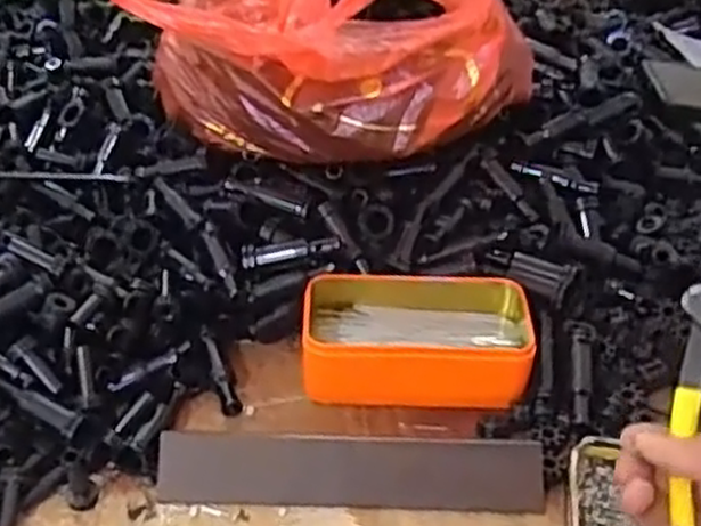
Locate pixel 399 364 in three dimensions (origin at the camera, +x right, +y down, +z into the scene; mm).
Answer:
(30, 63, 556)

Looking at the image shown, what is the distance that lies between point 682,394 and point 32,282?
14.88 inches

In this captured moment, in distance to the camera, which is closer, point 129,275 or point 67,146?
point 129,275

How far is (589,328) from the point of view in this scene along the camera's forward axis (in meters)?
0.589

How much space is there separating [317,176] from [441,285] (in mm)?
127

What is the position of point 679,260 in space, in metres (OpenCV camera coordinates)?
(0.227, -0.002, 0.630)

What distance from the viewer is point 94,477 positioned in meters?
0.514

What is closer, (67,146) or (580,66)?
(67,146)

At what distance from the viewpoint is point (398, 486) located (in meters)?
0.510

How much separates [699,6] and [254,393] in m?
0.670

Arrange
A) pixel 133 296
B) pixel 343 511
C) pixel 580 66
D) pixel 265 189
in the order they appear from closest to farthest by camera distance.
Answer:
pixel 343 511
pixel 133 296
pixel 265 189
pixel 580 66

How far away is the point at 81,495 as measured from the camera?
0.499 m

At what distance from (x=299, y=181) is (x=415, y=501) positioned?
0.825ft

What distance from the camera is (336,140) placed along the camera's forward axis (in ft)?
1.988

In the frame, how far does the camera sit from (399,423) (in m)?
0.562

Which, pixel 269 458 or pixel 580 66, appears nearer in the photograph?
pixel 269 458

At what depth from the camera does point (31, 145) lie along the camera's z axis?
0.698 metres

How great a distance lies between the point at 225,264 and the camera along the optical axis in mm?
594

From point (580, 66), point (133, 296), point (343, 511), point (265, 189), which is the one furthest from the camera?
point (580, 66)

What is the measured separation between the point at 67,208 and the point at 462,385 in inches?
12.12

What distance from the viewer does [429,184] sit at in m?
0.651

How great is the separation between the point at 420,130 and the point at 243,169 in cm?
15.3

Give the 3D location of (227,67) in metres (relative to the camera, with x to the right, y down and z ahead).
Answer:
(-0.087, -0.137, 0.622)
